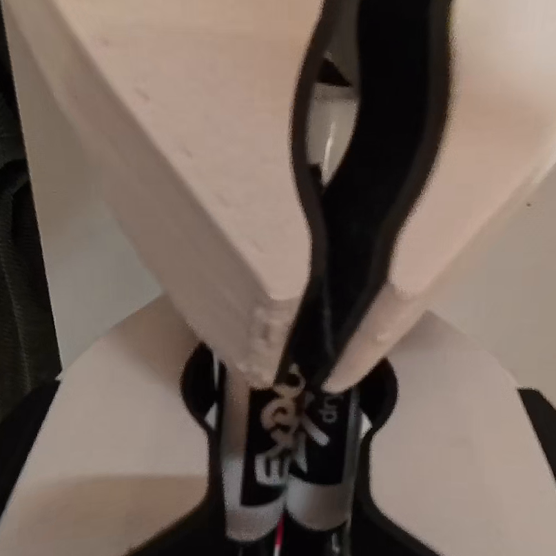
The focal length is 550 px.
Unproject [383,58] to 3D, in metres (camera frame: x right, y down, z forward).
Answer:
(0.011, -0.022, 0.058)

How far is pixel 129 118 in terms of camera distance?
4.5 cm

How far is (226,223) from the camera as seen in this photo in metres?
0.050

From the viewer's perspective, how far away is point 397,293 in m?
0.057

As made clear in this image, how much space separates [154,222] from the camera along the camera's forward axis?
53 millimetres

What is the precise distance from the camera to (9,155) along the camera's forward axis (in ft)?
0.922

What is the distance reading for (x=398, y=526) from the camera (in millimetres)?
68

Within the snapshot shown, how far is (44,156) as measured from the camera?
196mm

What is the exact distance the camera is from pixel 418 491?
7.3 centimetres

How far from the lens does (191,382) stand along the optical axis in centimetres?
9.6
